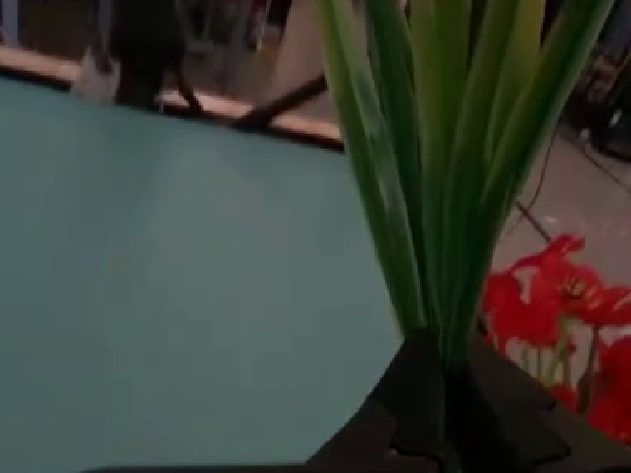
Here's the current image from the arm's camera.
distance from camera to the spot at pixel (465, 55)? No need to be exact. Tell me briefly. About 4 inches from the camera.
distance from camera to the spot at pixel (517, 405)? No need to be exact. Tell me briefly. About 3 inches from the camera.
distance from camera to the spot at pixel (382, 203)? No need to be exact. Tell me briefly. About 4 inches from the camera.
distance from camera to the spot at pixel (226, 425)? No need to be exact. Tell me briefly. About 17 inches from the camera.
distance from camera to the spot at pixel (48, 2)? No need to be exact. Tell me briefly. About 132 inches from the camera.
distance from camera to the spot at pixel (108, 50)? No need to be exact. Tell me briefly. About 30 inches from the camera.
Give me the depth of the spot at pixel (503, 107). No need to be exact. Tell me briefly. 4 inches.
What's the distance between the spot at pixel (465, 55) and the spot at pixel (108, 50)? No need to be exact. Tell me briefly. About 30 inches, straight-line.
